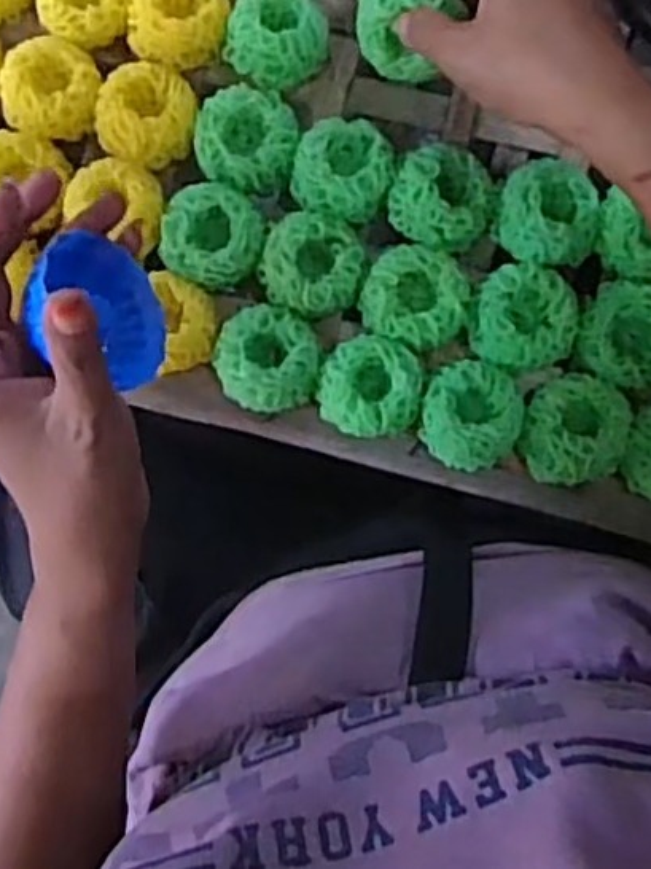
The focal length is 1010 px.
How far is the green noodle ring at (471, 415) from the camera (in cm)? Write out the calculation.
Opposite edges: (470, 359), (470, 472)
Real size ≈ 5.5 cm
Size in pixels = 472 − 359 = 113 px
Depth = focal length × real size ÷ size in pixels = 1010 × 5.5 ÷ 113 = 49.2 cm
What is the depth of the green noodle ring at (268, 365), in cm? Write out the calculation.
Opposite edges: (211, 359), (323, 359)
Real size ≈ 5.5 cm
Size in pixels = 323 − 211 = 112 px
Depth = focal length × real size ÷ size in pixels = 1010 × 5.5 ÷ 112 = 49.6 cm
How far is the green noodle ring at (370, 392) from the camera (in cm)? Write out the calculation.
Opposite edges: (317, 387), (423, 387)
Real size ≈ 5.3 cm
Size in pixels = 423 − 317 = 106 px
Depth = focal length × real size ÷ size in pixels = 1010 × 5.3 ÷ 106 = 50.5 cm
